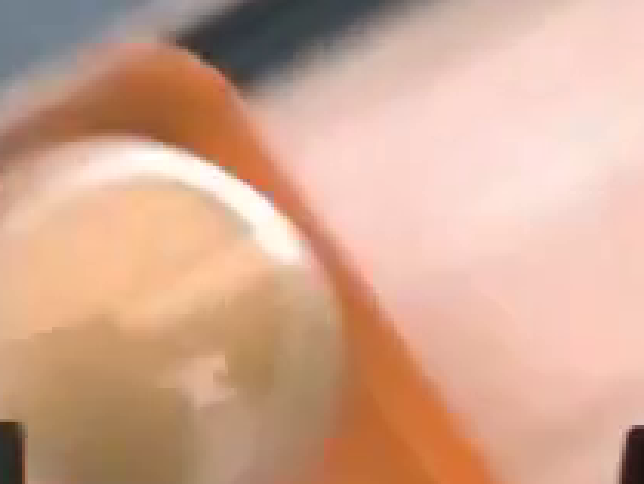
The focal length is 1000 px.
- estimated 3D distance, pixel (337, 35) to pixel (13, 436): 0.17 m.
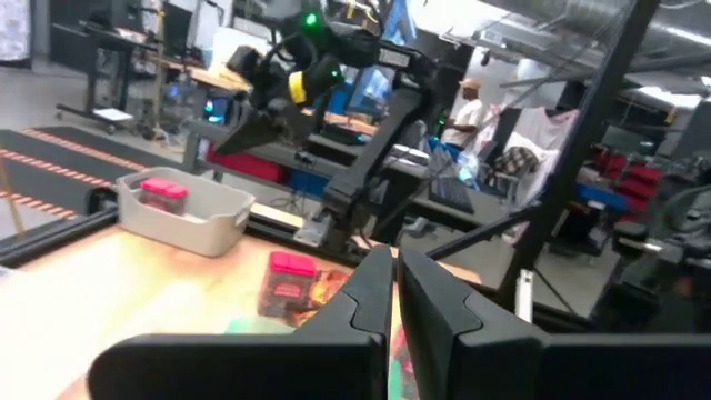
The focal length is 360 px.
- estimated 3D distance, pixel (233, 82) to pixel (431, 37): 3.32 m.
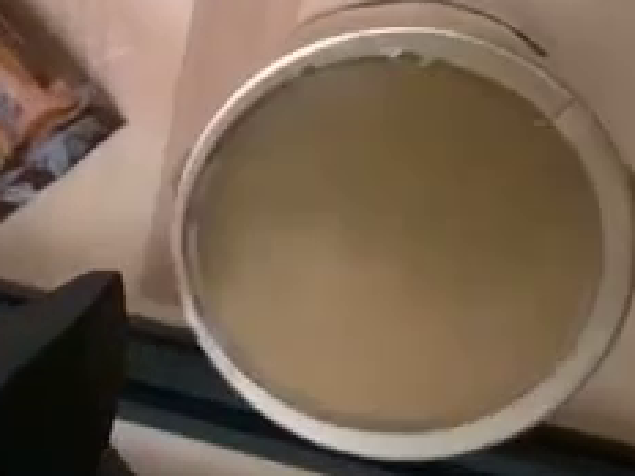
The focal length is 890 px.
- estimated 3D distance, pixel (99, 419) to pixel (357, 291): 0.03 m.
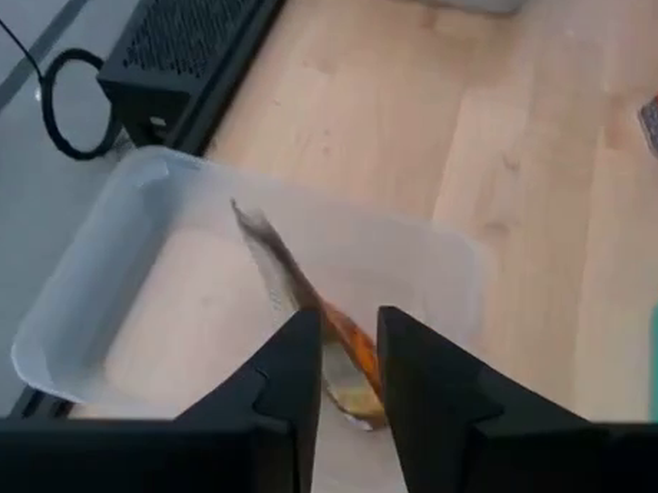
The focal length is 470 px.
- estimated 3D distance, pixel (545, 215) to pixel (410, 16): 0.19 m.
